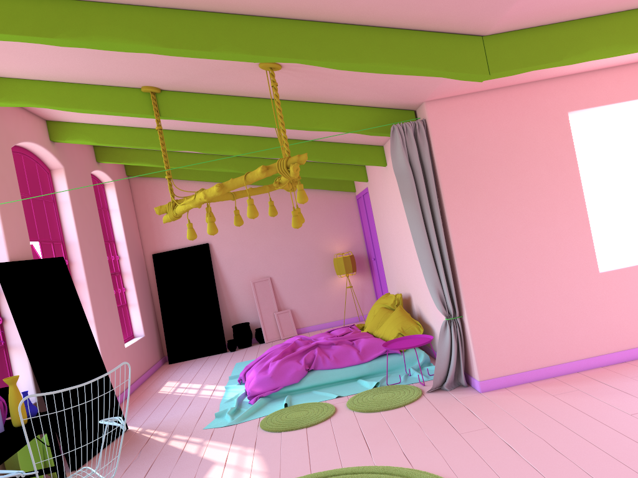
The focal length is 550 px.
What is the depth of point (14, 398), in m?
4.271
